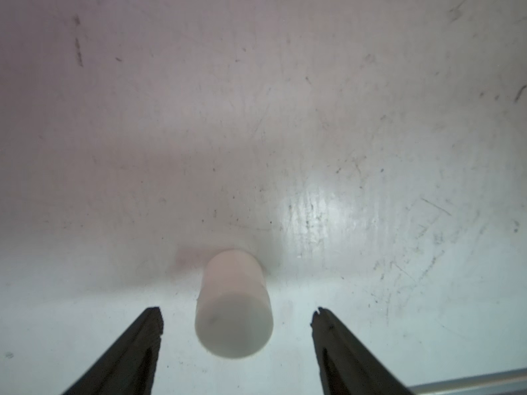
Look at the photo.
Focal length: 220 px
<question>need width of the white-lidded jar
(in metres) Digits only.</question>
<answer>0.032</answer>
